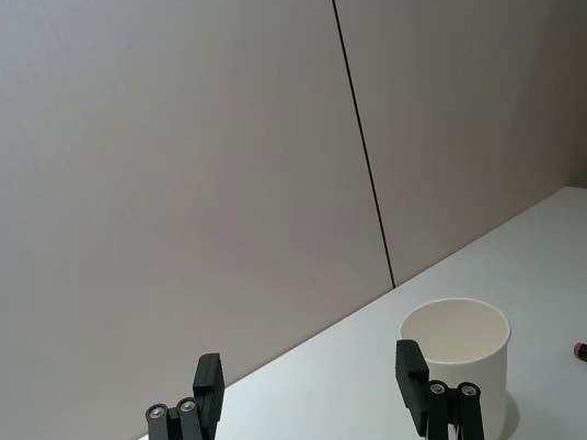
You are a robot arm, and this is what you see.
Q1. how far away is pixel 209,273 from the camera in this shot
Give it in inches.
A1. About 19.3 in

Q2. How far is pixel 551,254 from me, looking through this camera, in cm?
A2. About 61.6 cm

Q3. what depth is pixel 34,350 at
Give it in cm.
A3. About 41.6 cm

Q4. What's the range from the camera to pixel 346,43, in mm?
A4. About 520 mm

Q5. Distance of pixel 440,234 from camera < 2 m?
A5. Yes

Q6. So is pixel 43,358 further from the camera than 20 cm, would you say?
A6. Yes

